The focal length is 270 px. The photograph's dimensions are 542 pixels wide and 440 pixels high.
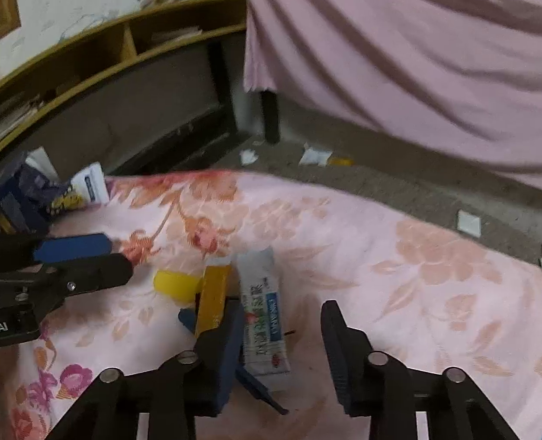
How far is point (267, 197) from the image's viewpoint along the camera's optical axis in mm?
193

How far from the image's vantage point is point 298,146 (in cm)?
117.1

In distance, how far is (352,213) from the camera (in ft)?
0.57

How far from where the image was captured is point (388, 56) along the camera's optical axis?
59.4 centimetres

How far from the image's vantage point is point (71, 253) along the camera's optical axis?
14.0 centimetres

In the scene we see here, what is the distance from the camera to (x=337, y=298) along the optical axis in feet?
0.45

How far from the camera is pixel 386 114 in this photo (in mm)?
712

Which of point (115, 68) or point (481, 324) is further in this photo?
point (115, 68)

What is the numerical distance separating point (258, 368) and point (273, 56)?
950 mm

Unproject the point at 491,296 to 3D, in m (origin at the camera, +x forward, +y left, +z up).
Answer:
(0.110, -0.128, -0.042)

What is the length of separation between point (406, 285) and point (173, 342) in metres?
0.13

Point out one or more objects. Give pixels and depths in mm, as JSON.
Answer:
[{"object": "wrapper", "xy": [264, 314], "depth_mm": 131}, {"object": "blue stick", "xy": [255, 383], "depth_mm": 104}, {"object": "gold box", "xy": [214, 297], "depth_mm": 136}]

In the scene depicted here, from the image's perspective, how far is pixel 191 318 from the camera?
13.3cm

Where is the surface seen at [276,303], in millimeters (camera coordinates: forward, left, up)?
(134, -3, -43)

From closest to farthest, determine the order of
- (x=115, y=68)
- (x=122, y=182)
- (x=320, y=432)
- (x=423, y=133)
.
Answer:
(x=320, y=432)
(x=122, y=182)
(x=115, y=68)
(x=423, y=133)

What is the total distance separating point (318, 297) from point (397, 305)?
4.4 cm

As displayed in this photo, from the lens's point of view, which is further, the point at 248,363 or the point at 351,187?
the point at 351,187

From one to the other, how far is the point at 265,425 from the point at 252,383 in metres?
0.02
